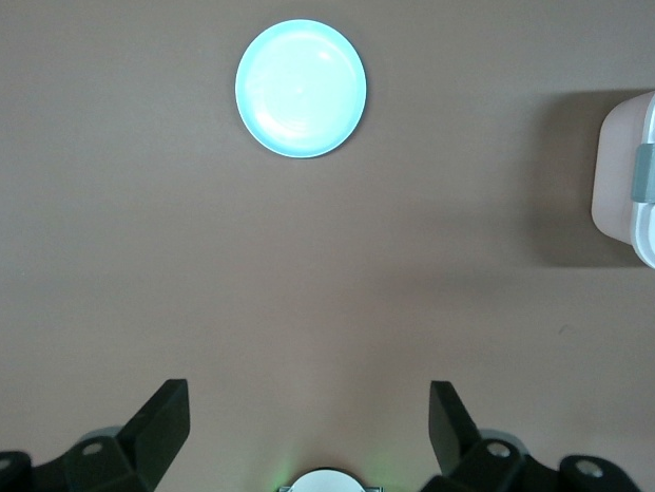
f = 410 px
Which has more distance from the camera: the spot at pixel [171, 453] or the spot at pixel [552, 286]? Of the spot at pixel [552, 286] and the spot at pixel [171, 453], the more remote from the camera is the spot at pixel [552, 286].
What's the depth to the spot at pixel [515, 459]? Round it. In this image, the depth of the spot at pixel [515, 459] is roughly 4 inches.
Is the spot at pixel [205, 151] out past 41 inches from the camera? No
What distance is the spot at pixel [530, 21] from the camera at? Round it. The camera's distance to the spot at pixel [530, 21] comes out to 22 inches.
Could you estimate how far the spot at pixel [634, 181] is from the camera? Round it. The spot at pixel [634, 181] sits 18 inches from the camera.
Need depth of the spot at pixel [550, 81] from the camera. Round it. The z-distance from the camera to the spot at pixel [550, 81] is 23 inches.
